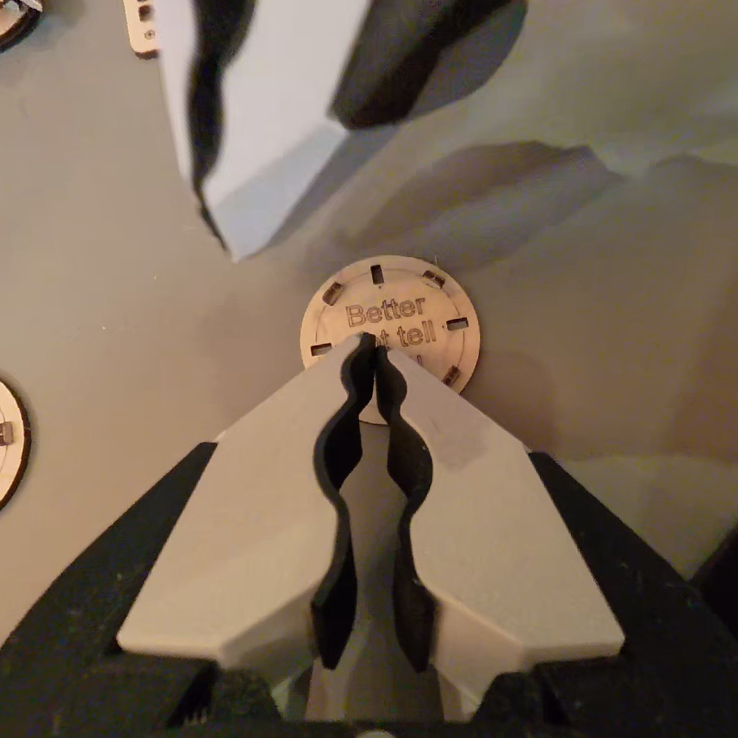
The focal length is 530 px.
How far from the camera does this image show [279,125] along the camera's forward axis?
0.09 metres

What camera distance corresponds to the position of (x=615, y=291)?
6.35 inches

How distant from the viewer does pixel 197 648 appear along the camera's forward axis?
0.06 m

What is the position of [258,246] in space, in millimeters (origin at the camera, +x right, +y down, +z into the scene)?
(-24, -27, 119)

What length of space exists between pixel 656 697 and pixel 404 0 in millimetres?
83

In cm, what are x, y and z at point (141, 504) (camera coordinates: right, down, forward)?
(-3.6, 2.2, 8.4)

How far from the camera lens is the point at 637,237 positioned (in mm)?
166

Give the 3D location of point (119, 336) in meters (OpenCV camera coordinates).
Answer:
(-0.076, -0.010, 0.167)

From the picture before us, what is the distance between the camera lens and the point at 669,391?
15.1 centimetres

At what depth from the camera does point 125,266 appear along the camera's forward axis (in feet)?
0.57

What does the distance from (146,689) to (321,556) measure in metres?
0.03

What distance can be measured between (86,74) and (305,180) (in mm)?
155

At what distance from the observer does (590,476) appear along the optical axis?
0.14m

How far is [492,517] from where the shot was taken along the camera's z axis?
8.1 cm

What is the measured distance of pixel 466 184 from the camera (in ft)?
0.58
